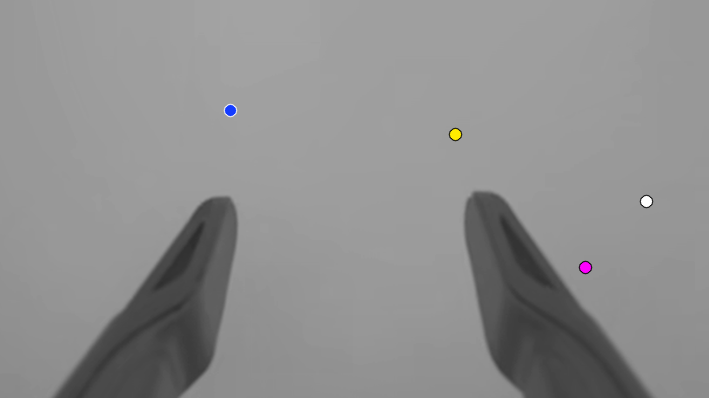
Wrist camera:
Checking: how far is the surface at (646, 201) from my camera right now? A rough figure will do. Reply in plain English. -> I'd say 43 centimeters.
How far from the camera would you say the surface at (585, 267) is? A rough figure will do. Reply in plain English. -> Depth: 44 centimeters.
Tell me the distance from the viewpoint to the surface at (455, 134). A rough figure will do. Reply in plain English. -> 41 centimeters from the camera.
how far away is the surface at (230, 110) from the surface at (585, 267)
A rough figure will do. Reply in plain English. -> approx 28 centimeters
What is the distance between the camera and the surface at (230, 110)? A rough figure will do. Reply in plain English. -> It's about 39 centimeters away.
